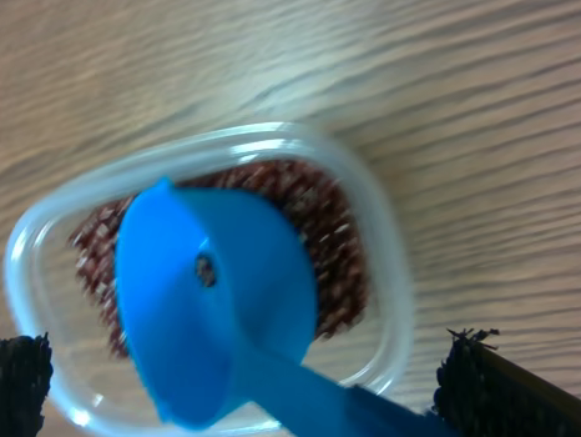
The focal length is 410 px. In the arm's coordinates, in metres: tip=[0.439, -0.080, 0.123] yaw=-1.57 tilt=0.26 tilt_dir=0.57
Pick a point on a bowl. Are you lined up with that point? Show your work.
Bowl: at (97, 393)
Spot straight below the gripper: (285, 225)
Offset right in the picture ≈ -0.121 m
Offset up in the picture ≈ -0.121 m
Picture right, in the arm's axes = (cos(yaw), sin(yaw)) = (cos(-1.57), sin(-1.57)) = (0.001, -1.000)
Picture up, in the arm's axes = (-sin(yaw), cos(yaw)) = (1.000, 0.001)
Move = offset right × picture right + offset up × picture up = -0.121 × (0.001, -1.000) + (-0.121) × (1.000, 0.001) = (-0.121, 0.121) m
New position = tip + move = (0.439, -0.080) + (-0.121, 0.121) = (0.318, 0.041) m
Length of the move = √((-0.121)² + 0.121²) = 0.171 m
Lined up (within 0.02 m)? 0.171 ≥ 0.02, so no
